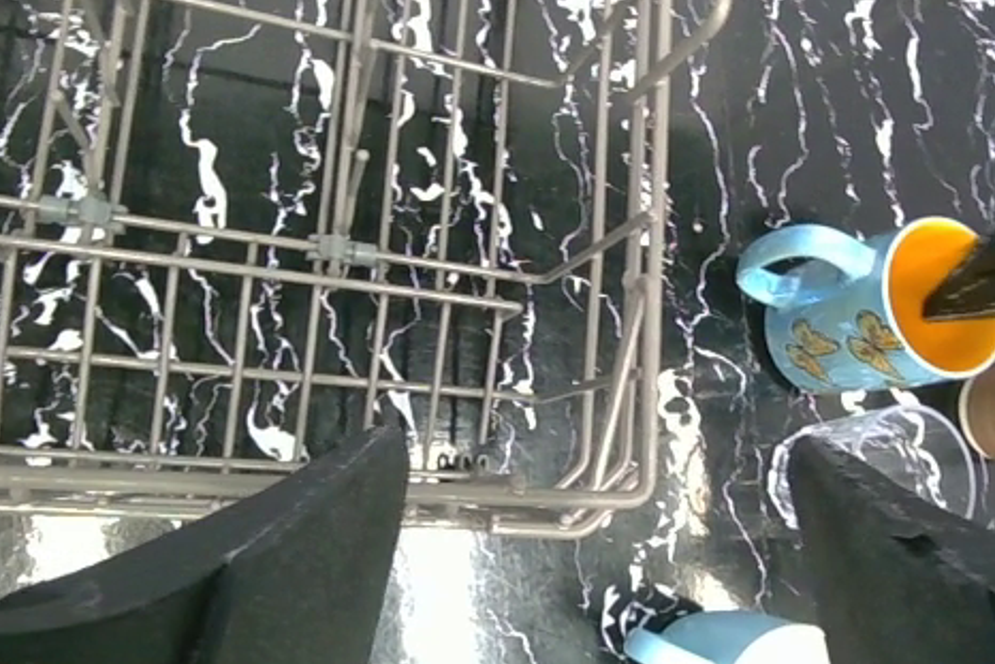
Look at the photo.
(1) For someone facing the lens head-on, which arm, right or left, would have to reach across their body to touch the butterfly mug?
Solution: Right.
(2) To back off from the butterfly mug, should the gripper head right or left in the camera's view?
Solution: Left.
